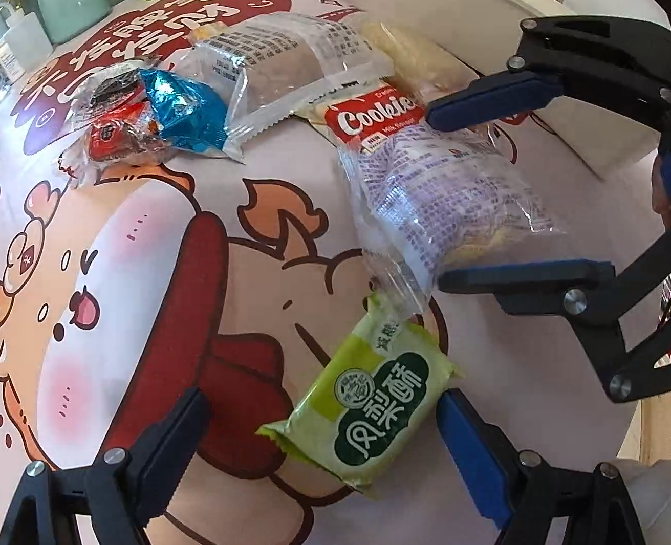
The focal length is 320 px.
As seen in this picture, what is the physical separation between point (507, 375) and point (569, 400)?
48 millimetres

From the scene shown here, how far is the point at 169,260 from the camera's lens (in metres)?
0.130

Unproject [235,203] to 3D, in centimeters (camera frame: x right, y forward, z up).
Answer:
(-4.7, 14.3, 3.4)

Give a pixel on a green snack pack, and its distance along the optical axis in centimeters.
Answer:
[372, 396], 10.0 centimeters

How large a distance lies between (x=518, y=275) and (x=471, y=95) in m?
0.070

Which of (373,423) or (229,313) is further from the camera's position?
(229,313)

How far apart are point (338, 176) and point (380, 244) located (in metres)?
0.054

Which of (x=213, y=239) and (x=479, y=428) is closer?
(x=479, y=428)

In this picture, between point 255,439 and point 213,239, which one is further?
point 213,239

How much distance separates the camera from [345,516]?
0.097 metres

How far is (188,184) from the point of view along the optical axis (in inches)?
5.75

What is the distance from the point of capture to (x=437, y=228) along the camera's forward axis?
0.101 meters

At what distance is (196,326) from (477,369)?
122 millimetres

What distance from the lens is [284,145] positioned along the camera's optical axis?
159mm

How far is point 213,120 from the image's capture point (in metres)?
0.126

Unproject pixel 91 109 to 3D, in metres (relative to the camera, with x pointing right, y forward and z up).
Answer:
(-0.162, 0.145, 0.119)

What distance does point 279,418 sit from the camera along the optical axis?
0.361ft

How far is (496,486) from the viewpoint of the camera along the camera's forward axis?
0.059m
